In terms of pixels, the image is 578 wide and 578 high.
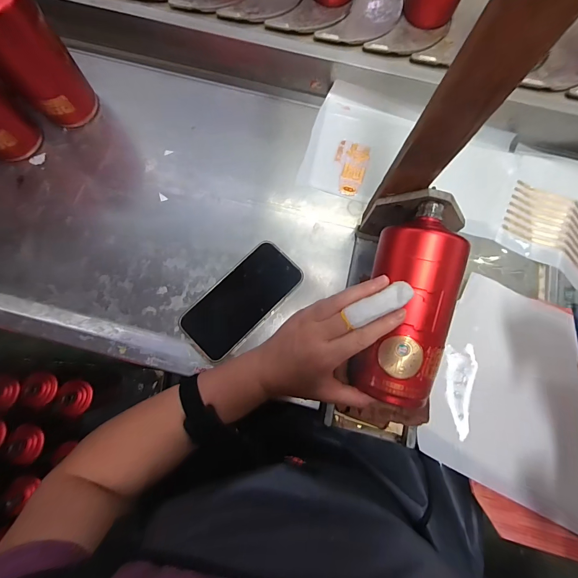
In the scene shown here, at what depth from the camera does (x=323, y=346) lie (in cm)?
31.4

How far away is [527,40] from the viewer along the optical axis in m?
0.179

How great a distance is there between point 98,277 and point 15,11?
0.971 feet

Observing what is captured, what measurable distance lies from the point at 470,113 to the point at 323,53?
0.339 meters

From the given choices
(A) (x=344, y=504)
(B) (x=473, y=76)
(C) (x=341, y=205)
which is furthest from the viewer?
(C) (x=341, y=205)

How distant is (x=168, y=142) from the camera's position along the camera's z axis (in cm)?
47.5

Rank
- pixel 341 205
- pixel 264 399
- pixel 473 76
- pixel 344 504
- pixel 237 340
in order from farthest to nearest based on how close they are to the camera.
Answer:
1. pixel 341 205
2. pixel 237 340
3. pixel 264 399
4. pixel 344 504
5. pixel 473 76

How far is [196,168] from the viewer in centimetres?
46.9

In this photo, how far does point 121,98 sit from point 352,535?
1.997 ft

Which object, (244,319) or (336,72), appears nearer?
(244,319)

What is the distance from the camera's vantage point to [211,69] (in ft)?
1.718

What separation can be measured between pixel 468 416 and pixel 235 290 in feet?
1.062

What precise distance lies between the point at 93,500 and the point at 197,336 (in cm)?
18.2

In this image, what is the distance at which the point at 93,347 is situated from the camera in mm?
400

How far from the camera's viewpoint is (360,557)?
25.3 centimetres

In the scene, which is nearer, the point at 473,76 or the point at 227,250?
the point at 473,76

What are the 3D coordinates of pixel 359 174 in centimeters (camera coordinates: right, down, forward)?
(10.1, -16.6, 46.9)

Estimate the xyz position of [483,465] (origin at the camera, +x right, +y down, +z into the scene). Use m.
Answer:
(0.224, 0.202, 0.393)

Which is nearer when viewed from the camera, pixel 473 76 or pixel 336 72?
pixel 473 76

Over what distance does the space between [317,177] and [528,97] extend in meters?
0.324

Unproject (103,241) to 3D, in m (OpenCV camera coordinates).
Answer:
(-0.250, -0.064, 0.439)

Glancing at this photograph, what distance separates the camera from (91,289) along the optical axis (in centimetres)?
43.0

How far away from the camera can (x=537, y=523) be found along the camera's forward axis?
38.2 cm
